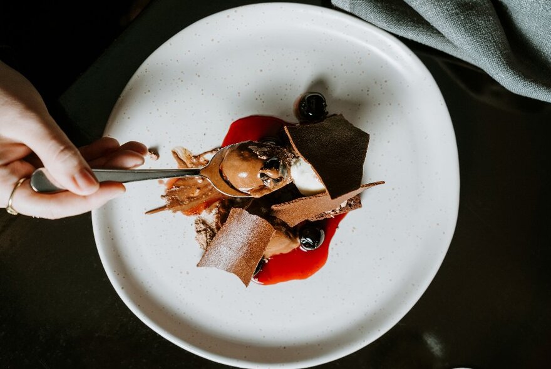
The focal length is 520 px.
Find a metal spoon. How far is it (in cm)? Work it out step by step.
Position in the image: (132, 176)
Endpoints: (30, 179), (248, 194)
Size in pixels = sqrt((248 - 30)**2 + (194 - 179)**2) = 219 px
Real size ~ 13.5 cm
Distance from the camera = focal length * real size / size in pixels = 520 * 13.5 / 219 = 32.1 cm
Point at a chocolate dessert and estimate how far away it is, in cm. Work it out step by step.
Position in the image: (278, 194)
Endpoints: (197, 265), (360, 130)
Size in pixels = sqrt((360 - 197)**2 + (265 - 130)**2) = 212 px
Real size ~ 14.7 cm
Distance from the camera = focal length * real size / size in pixels = 520 * 14.7 / 212 = 36.1 cm
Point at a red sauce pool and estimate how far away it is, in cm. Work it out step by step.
Position in the image: (297, 256)
Endpoints: (252, 116), (303, 279)
Size in pixels = sqrt((303 - 252)**2 + (279 - 116)**2) = 171 px
Real size ~ 12.9 cm
Distance from the camera = focal length * real size / size in pixels = 520 * 12.9 / 171 = 39.2 cm
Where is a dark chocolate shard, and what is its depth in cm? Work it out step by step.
Position in the image: (313, 206)
Endpoints: (272, 214), (383, 182)
Size in pixels = sqrt((383 - 272)**2 + (214 - 182)**2) = 116 px
Real size ~ 8.1 cm
Distance from the camera = focal length * real size / size in pixels = 520 * 8.1 / 116 = 36.3 cm
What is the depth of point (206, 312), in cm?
39.1
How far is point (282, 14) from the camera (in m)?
0.383
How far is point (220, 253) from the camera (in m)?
0.354
